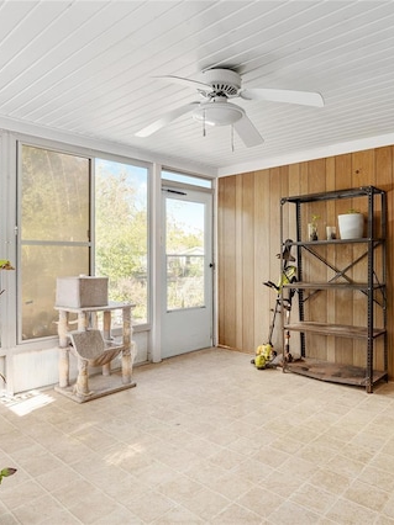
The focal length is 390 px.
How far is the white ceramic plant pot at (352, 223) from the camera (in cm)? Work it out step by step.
Opposite edges: (351, 210), (351, 240)
Actual size ~ 28.8 cm
Size in pixels = 240 - 210 = 30 px
Distance from the camera = focal length * actual size / size in pixels = 390 * 28.8 / 30 = 374.4 cm
